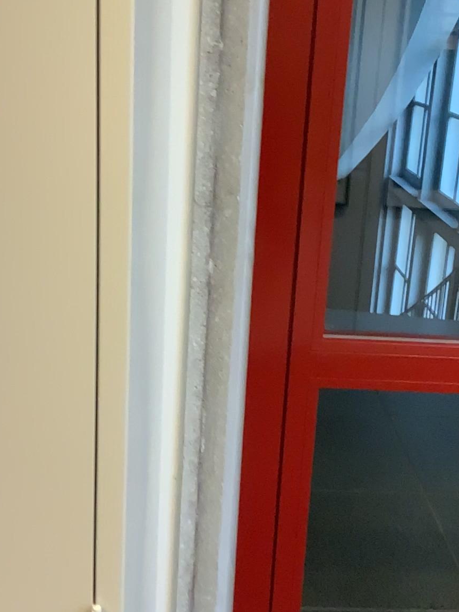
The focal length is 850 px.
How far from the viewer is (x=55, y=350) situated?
86cm

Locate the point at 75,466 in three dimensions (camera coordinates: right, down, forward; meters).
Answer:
(-0.16, 0.17, 0.90)

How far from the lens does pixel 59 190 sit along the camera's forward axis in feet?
2.65

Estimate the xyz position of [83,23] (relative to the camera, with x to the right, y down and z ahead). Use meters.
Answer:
(-0.13, -0.25, 0.76)

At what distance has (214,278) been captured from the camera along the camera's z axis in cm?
138

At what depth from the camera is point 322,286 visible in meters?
1.52

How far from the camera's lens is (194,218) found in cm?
135

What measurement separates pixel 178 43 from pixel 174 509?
798mm

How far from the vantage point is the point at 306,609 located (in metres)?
2.50

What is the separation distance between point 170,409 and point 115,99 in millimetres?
777

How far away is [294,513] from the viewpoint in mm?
1613

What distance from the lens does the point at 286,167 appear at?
1395mm

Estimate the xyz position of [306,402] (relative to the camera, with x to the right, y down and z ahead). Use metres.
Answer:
(0.14, 0.17, 1.55)

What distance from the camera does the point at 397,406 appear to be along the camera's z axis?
384 cm

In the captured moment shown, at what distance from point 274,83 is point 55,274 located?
0.66 metres
